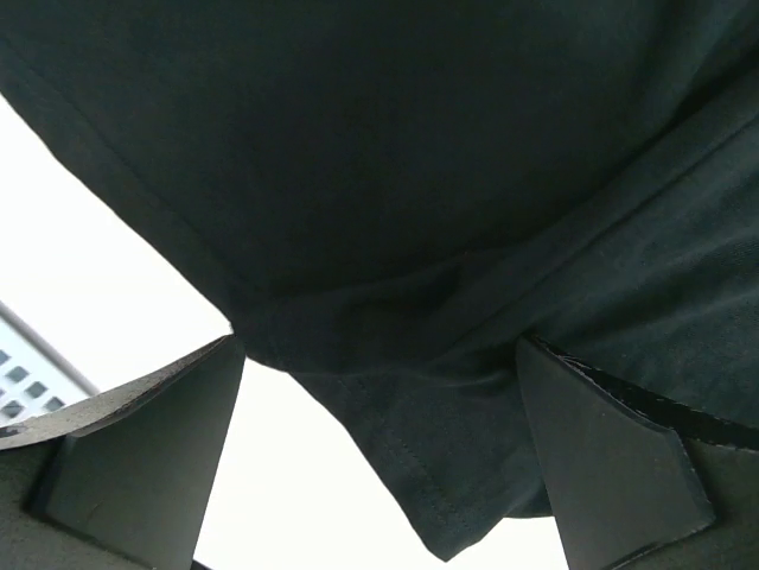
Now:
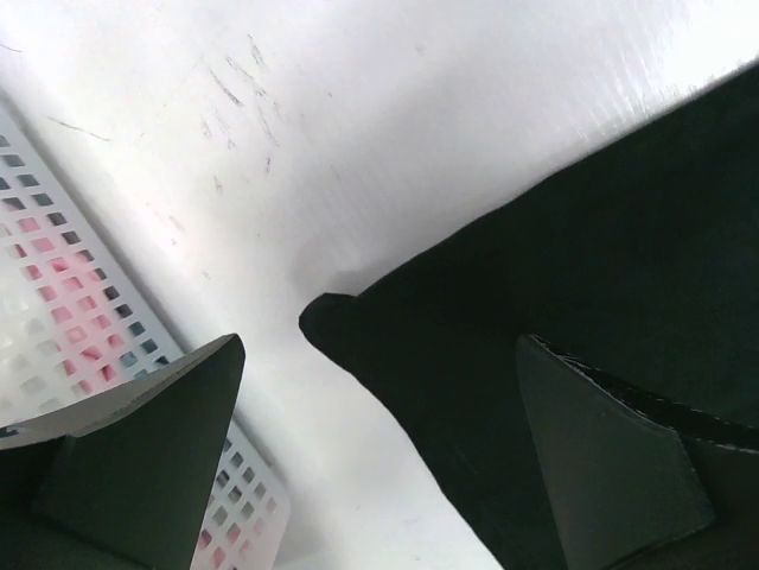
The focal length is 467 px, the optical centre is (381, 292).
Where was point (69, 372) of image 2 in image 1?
out of view
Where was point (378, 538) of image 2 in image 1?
[233, 466]
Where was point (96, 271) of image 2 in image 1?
out of view
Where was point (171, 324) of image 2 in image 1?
out of view
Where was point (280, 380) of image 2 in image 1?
[87, 311]
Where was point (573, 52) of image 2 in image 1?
out of view
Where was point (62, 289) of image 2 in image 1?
out of view
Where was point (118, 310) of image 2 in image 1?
out of view
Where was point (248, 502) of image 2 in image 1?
hidden
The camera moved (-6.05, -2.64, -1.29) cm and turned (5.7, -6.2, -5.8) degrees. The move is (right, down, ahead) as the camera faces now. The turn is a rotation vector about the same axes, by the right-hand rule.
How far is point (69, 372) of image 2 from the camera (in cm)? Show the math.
Same point in image 1: out of view, so can't triangulate
Depth by eye: about 18.9 cm
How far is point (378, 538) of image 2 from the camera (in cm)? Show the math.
Same point in image 1: (233, 466)
Lens distortion: small
Corrected for the turn = (233, 466) rotated by (-5.7, 6.2, 5.8) degrees = (263, 501)
Parallax in x = 263 - 378 = -115 px
Pixels from centre = 263 - 381 = -118 px
Depth = (focal length * move right - pixels from centre * move ahead) / parallax = (467 * (-6.05) - (-118) * (-1.29)) / (-115) = (-2825.35 - 152.22) / (-115) = -2977.57 / (-115) = 25.9 cm
